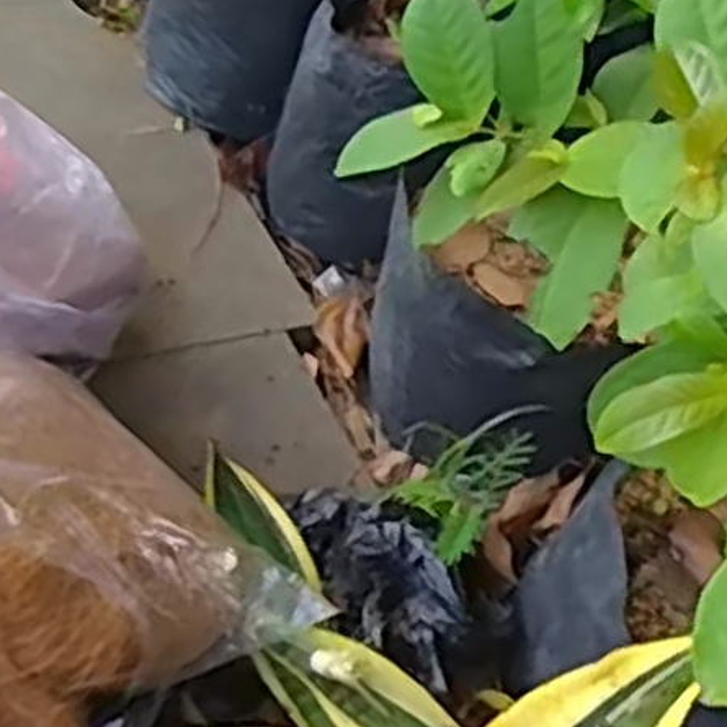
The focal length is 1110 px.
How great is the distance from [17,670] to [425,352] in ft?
1.263

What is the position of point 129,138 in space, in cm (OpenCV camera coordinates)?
(-24.2, -23.4, 111.5)

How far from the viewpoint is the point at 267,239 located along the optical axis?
1.071 meters

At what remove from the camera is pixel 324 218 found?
1.068 meters

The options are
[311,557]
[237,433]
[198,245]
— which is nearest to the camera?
[311,557]

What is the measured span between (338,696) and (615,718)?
12.60 inches

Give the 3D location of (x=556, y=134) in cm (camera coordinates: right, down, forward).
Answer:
(9.4, -11.5, 56.4)

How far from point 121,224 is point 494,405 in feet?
1.038

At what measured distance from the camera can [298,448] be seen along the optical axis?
901 mm

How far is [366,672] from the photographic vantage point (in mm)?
719

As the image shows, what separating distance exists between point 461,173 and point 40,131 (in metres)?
0.383

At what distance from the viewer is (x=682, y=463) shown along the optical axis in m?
0.397

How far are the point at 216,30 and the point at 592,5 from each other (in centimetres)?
66.5

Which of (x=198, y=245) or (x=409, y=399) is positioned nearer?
(x=409, y=399)

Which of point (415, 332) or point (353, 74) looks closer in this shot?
point (415, 332)

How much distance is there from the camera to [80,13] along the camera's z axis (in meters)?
1.305

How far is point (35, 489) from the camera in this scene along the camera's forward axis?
624 millimetres

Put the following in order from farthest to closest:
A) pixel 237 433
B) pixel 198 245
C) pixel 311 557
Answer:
1. pixel 198 245
2. pixel 237 433
3. pixel 311 557

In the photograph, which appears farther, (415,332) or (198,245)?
(198,245)

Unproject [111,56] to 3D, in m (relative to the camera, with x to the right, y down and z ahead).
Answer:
(-0.302, -0.370, 1.284)

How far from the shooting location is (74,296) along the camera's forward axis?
81.4 centimetres

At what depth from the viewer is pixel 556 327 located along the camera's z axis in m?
0.558

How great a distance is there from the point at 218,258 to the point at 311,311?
0.106 meters
